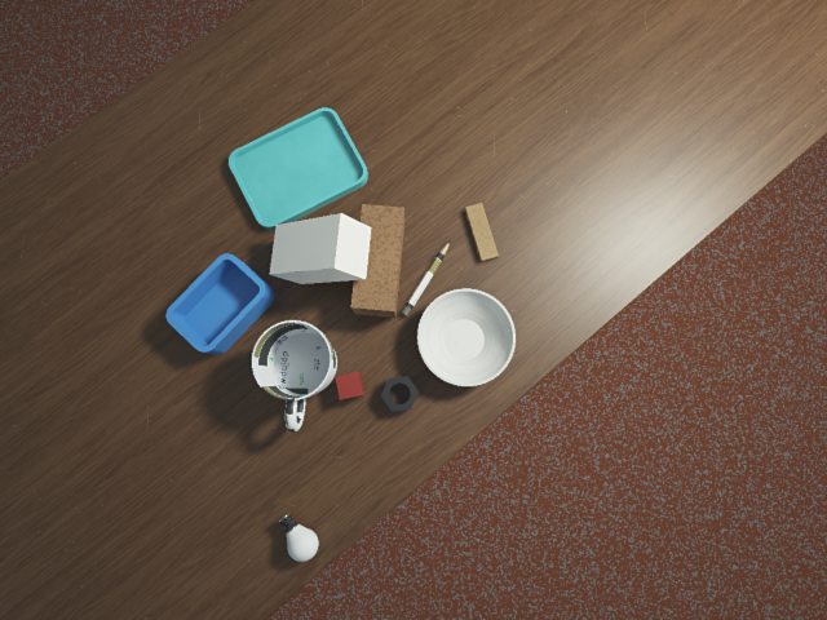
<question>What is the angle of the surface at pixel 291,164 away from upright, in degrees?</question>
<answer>90</answer>
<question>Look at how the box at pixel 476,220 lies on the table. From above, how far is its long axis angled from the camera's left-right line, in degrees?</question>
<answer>74</answer>
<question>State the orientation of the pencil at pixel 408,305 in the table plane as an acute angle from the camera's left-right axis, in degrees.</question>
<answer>58</answer>
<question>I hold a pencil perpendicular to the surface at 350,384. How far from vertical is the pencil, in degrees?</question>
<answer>0</answer>
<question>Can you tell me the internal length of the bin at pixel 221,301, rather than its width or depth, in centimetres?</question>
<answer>8</answer>
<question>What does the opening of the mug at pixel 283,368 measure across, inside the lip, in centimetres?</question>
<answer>7</answer>
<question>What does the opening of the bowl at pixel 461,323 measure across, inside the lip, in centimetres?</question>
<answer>9</answer>
